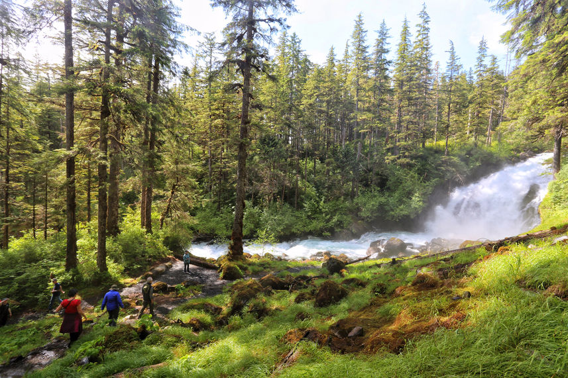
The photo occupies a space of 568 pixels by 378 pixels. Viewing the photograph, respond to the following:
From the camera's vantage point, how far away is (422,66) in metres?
34.6

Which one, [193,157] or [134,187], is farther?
[193,157]

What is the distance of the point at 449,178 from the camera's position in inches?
1196

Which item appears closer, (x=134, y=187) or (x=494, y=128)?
(x=134, y=187)

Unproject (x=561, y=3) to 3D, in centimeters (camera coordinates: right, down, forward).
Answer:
(1200, -804, 1023)

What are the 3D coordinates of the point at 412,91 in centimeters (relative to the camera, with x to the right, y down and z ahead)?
(1735, -1315, 3189)

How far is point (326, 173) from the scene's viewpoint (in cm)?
3203

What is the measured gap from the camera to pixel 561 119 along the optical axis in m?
12.8

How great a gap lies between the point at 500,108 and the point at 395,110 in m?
17.4

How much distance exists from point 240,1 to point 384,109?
989 inches

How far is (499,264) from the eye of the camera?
4.83 meters

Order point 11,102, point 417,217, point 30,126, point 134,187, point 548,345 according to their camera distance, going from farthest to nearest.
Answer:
point 417,217, point 30,126, point 134,187, point 11,102, point 548,345

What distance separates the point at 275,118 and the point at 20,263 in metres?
19.8

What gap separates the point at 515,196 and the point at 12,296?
37.6 m

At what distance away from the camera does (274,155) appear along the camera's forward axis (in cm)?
2522

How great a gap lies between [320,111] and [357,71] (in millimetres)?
8425

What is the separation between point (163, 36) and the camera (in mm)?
13164

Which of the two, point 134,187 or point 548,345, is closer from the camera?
point 548,345

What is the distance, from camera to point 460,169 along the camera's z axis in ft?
99.5

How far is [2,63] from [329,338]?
15.5 meters

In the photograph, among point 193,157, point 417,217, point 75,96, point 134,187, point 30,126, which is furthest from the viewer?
point 193,157

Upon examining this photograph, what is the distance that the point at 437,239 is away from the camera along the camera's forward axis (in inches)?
825

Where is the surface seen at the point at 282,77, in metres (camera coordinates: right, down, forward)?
(-0.27, -15.33, 32.53)
